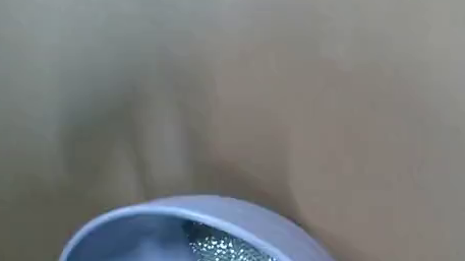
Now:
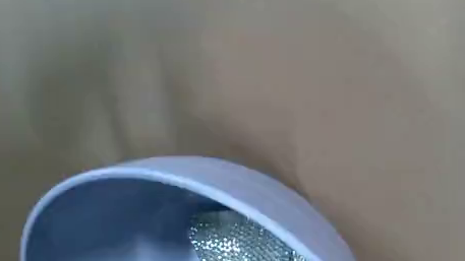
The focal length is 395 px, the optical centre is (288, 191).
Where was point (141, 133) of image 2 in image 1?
[162, 174]
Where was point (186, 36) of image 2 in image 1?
[201, 90]
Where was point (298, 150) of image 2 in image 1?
[301, 187]
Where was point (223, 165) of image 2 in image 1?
[234, 203]
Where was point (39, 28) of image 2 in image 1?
[73, 86]
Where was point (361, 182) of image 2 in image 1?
[358, 214]
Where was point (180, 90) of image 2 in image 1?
[196, 136]
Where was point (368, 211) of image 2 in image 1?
[366, 240]
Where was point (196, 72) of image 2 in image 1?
[210, 121]
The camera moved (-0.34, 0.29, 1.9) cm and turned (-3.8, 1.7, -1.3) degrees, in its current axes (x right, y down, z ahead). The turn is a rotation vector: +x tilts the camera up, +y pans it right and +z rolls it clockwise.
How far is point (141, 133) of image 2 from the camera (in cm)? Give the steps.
In image 1: (162, 174)
Lens distortion: small
With the camera's turn undone = (162, 174) rotated by (3.8, -1.7, 1.3) degrees = (149, 144)
Shift in y = 144 − 133 = 11 px
Pixels from centre = 144 − 191 = -47 px
Depth = (focal length × move down − pixels from centre × move ahead) / shift = (395 × 0.29 − (-47) × 1.9) / 11 = (114.55 − (-89.3)) / 11 = 203.85 / 11 = 18.5 cm
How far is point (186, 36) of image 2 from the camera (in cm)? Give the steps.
In image 1: (201, 90)
Lens distortion: small
With the camera's turn undone = (201, 90) rotated by (3.8, -1.7, 1.3) degrees = (189, 59)
Shift in y = 59 − 36 = 23 px
Pixels from centre = 59 − 191 = -132 px
Depth = (focal length × move down − pixels from centre × move ahead) / shift = (395 × 0.29 − (-132) × 1.9) / 23 = (114.55 − (-250.8)) / 23 = 365.35 / 23 = 15.9 cm
